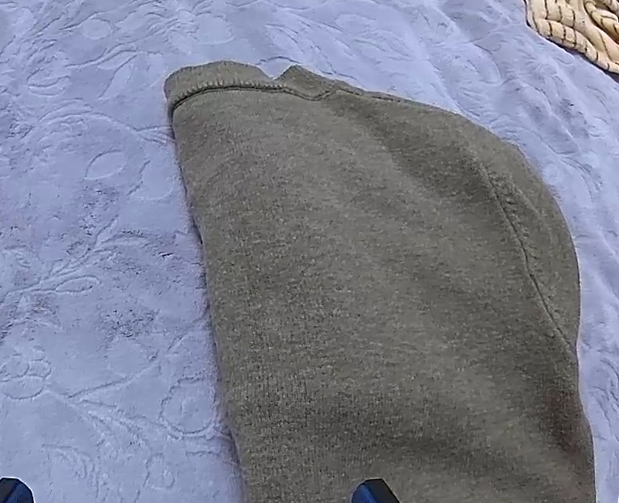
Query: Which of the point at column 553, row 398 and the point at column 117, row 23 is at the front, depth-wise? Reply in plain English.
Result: The nearer to the camera, of the point at column 553, row 398 and the point at column 117, row 23, is the point at column 553, row 398.
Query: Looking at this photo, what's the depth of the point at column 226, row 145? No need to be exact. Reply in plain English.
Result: The point at column 226, row 145 lies at roughly 25 cm from the camera.
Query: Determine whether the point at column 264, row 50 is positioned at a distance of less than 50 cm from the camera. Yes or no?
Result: yes
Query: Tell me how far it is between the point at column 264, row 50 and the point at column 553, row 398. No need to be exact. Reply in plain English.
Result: The distance from the point at column 264, row 50 to the point at column 553, row 398 is 30 cm.
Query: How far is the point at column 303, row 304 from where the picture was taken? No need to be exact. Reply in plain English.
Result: Measured from the camera, the point at column 303, row 304 is 22 cm away.
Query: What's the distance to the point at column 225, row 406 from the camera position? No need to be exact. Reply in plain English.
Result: The estimated depth of the point at column 225, row 406 from the camera is 21 cm.
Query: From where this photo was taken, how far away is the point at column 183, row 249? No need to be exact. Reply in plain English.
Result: The range from the camera to the point at column 183, row 249 is 26 cm.
